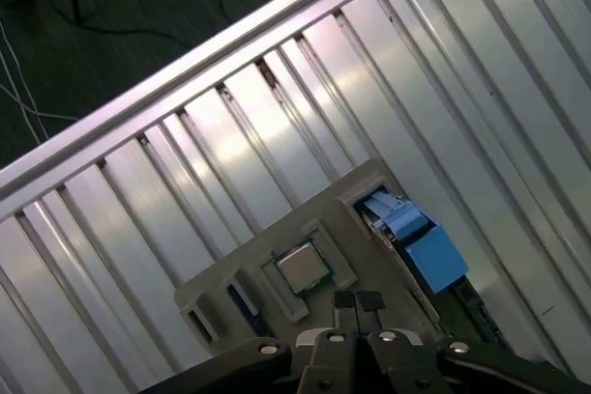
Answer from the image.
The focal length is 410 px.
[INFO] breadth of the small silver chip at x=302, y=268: 0.033 meters
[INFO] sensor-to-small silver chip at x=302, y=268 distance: 0.331 meters
